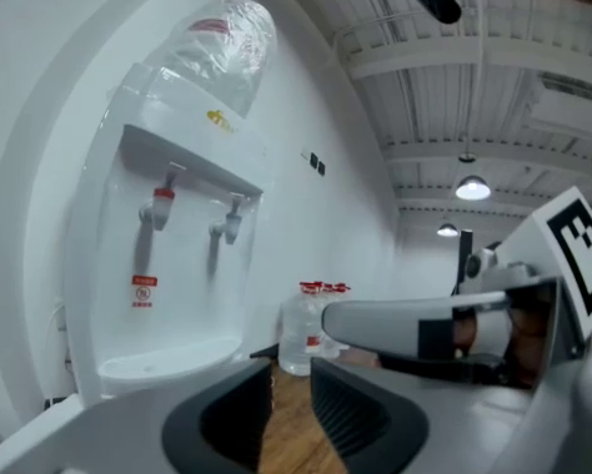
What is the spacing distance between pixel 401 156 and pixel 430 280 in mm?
2785

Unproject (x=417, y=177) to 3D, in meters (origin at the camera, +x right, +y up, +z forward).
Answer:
(2.577, 1.313, 3.687)

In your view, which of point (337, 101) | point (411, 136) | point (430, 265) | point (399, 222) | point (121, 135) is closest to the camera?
point (121, 135)

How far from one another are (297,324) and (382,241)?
2.592m

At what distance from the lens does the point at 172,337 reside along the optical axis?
21.5 centimetres

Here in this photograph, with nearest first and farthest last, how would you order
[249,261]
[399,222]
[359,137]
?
[249,261] < [359,137] < [399,222]

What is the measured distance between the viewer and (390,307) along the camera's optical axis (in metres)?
0.084

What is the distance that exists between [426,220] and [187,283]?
5353mm

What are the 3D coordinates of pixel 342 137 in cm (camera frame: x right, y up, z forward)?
(44.8, 94.5, 171.6)

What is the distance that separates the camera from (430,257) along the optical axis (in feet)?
13.114

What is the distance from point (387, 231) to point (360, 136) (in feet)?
6.167

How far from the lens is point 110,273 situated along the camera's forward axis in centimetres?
15.5

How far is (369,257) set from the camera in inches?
95.10

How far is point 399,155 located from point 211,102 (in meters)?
3.440

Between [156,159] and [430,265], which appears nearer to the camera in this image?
[156,159]

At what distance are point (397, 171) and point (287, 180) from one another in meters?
3.489

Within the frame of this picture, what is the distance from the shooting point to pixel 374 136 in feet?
8.726

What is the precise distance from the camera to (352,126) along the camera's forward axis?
194.9 cm

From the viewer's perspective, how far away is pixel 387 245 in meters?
3.366

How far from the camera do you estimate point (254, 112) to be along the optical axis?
0.857 m

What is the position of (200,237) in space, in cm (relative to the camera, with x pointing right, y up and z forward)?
(-14.6, 0.2, 26.8)

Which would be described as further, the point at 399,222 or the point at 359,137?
the point at 399,222

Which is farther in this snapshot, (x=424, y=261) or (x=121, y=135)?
(x=424, y=261)
